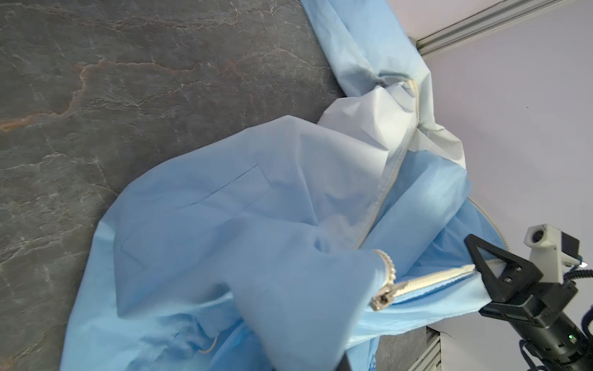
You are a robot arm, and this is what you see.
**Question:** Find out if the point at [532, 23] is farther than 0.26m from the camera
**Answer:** Yes

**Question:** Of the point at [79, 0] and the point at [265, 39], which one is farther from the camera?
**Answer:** point at [265, 39]

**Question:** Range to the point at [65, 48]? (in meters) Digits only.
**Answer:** 0.220

